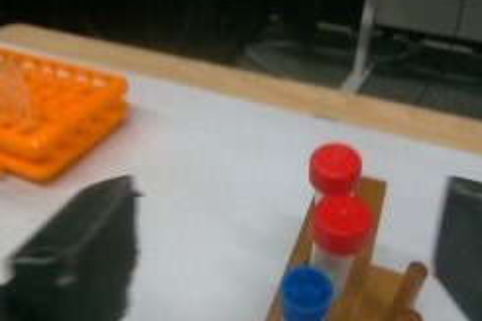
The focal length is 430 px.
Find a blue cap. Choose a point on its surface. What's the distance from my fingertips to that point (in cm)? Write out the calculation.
Where the fingertips would meet: pixel (277, 205), depth ≈ 11.2 cm
Blue cap: pixel (305, 288), depth ≈ 13.6 cm
Ahead = object depth − fingertip depth = 13.6 − 11.2 = 2.4 cm
Right of the fingertips ≈ 1.1 cm
Down from the fingertips ≈ 2.8 cm
Distance = √(ahead² + right² + down²) = √(2.4² + 1.1² + 2.8²) = 3.8 cm
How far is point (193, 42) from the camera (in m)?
1.665
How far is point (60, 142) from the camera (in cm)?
34.5
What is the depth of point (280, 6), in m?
2.006
